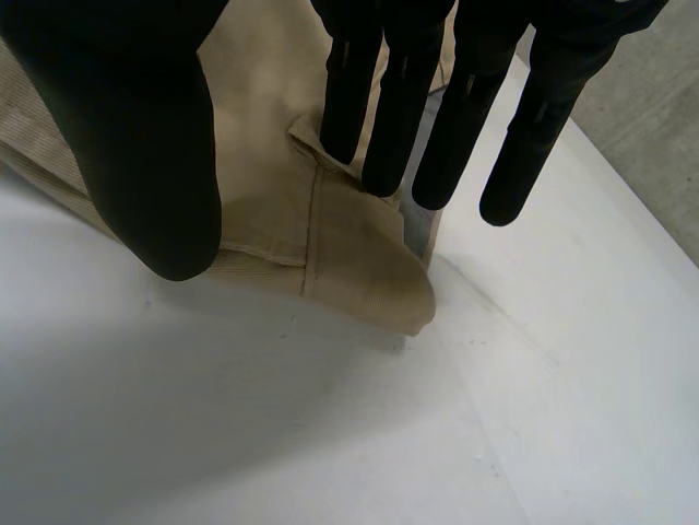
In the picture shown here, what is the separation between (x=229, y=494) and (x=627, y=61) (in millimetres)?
738

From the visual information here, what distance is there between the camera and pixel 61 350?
3.67 inches

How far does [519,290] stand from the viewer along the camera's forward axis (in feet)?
0.715

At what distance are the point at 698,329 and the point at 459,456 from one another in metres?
0.338

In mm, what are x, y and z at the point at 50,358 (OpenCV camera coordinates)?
(-63, 21, 91)

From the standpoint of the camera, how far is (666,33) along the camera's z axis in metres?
0.566

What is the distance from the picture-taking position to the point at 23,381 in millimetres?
87

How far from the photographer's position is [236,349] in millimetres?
114

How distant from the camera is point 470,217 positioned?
0.773 feet

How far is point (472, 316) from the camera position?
0.182m

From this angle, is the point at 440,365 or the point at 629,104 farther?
the point at 629,104

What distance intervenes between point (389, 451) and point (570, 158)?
445 mm

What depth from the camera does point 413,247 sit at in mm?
184

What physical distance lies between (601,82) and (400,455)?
695mm

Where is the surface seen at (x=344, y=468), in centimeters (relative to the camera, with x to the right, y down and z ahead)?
(0.0, 5.4, 11.1)

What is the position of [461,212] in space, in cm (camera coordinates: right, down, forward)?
(6.3, -2.5, 23.3)

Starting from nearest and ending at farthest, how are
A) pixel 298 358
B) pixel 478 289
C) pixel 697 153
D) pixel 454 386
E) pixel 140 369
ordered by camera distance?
pixel 140 369
pixel 298 358
pixel 454 386
pixel 478 289
pixel 697 153

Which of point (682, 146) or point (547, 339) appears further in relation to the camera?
point (682, 146)

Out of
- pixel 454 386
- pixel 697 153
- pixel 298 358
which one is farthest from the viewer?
pixel 697 153

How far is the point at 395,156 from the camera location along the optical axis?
14.0 cm

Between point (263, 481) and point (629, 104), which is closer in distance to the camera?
point (263, 481)

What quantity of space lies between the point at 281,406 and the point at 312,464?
1.6 cm

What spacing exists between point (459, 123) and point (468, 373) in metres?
0.089
